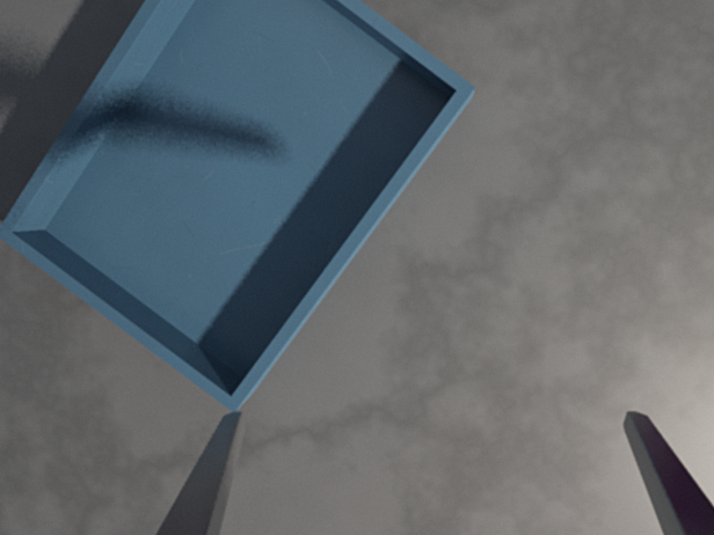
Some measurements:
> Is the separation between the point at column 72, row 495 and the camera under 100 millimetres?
No.
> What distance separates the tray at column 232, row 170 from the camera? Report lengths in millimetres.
About 252 millimetres.
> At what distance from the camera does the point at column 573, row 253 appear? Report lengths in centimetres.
About 24 centimetres.
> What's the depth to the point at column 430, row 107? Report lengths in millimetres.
About 238 millimetres.
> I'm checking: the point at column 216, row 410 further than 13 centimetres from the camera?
Yes.
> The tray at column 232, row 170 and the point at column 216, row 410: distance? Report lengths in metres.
About 0.11 metres.
